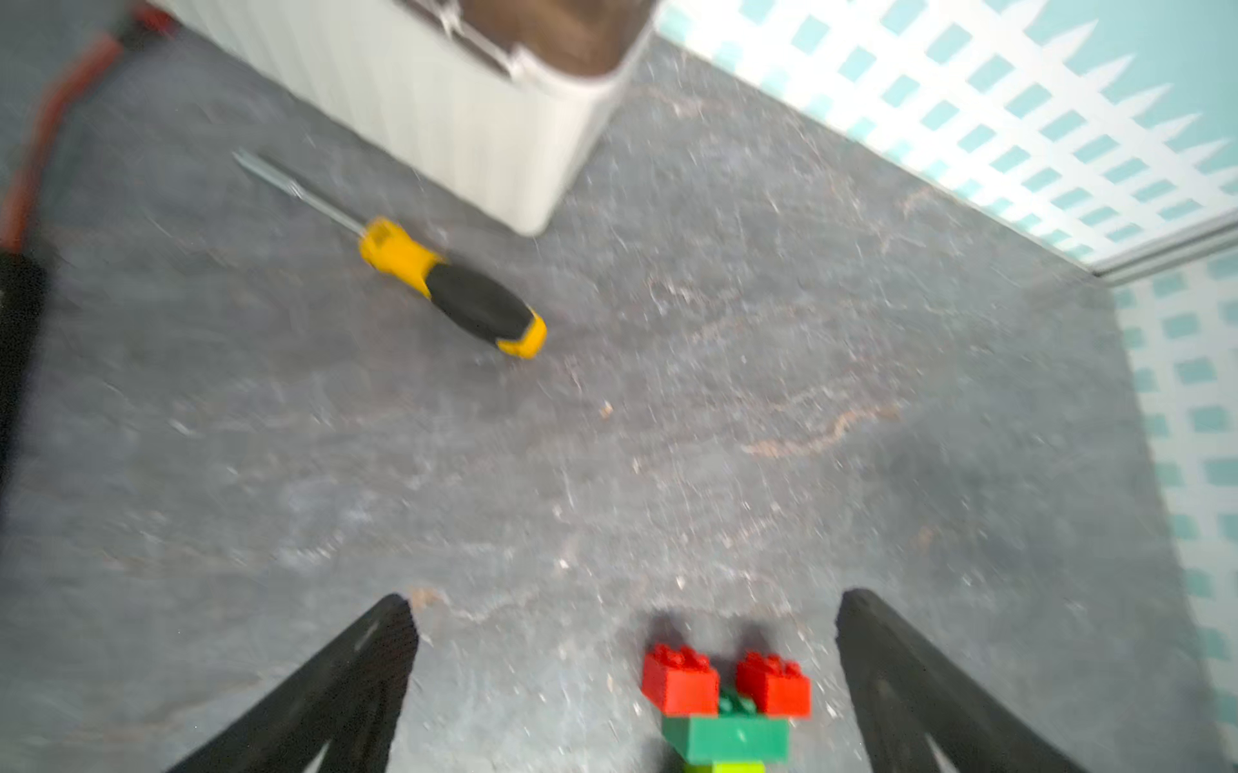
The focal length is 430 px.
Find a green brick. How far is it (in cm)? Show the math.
Location: (737, 736)
Opposite edges: (662, 730), (789, 725)
Span in pixels = √((789 − 662)² + (730 − 725)²) = 127 px
Actual span ≈ 7.1 cm
Depth = focal length × actual span ÷ span in pixels = 430 × 7.1 ÷ 127 = 24.0 cm
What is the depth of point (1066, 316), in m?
0.542
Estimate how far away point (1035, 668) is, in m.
0.367
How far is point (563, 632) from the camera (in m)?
0.241
